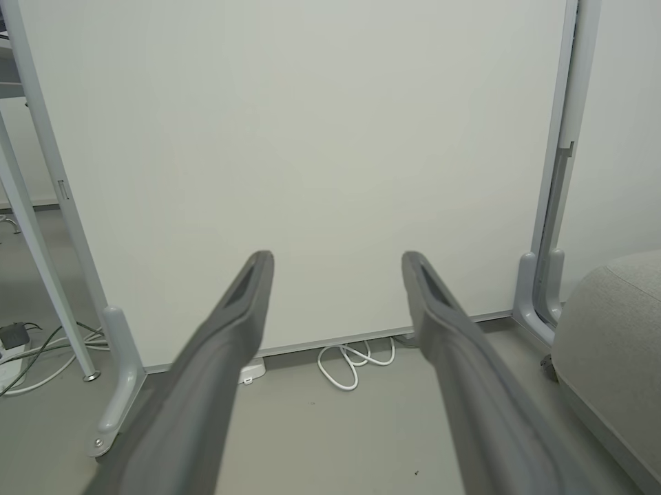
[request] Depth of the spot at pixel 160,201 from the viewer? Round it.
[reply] The spot at pixel 160,201 lies at roughly 65 cm from the camera.
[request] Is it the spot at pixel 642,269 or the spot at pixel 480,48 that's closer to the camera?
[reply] Between the spot at pixel 642,269 and the spot at pixel 480,48, the one more in the foreground is the spot at pixel 642,269.
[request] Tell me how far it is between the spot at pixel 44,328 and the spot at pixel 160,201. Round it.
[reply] distance from the spot at pixel 44,328 to the spot at pixel 160,201 is roughly 84 cm
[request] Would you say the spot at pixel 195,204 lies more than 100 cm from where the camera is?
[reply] no
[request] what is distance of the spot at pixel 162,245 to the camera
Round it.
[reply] The scene depth at the spot at pixel 162,245 is 68 cm.
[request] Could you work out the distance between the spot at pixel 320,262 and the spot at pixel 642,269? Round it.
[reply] The spot at pixel 642,269 lies at a distance from the spot at pixel 320,262 of about 56 cm.
